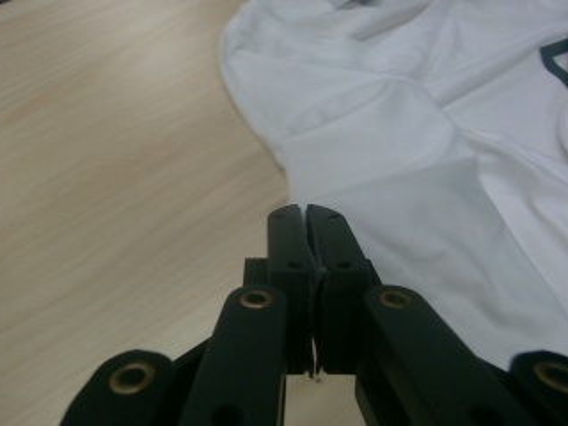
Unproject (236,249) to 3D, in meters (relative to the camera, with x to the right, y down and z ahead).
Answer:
(-0.024, 0.019, 0.198)

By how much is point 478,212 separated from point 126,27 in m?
0.262

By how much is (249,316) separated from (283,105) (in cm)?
19.3

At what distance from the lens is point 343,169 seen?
0.214m

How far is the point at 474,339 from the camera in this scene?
18.2 centimetres

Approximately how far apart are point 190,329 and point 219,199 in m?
0.070

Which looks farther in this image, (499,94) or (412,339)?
(499,94)

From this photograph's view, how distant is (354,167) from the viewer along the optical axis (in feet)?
0.701

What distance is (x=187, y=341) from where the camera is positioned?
17.6cm

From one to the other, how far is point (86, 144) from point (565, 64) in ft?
1.038

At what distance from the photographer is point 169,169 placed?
21.8 centimetres

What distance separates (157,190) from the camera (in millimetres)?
211

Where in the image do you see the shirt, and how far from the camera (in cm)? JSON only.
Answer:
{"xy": [439, 114], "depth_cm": 23.4}

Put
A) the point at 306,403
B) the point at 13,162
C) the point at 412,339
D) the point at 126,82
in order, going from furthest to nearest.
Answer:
the point at 126,82, the point at 13,162, the point at 306,403, the point at 412,339

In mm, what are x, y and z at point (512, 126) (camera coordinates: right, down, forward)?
(139, -53, 241)

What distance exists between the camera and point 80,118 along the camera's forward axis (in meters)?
0.232

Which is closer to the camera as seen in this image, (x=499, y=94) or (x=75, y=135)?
(x=75, y=135)

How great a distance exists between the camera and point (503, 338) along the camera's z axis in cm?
18.2
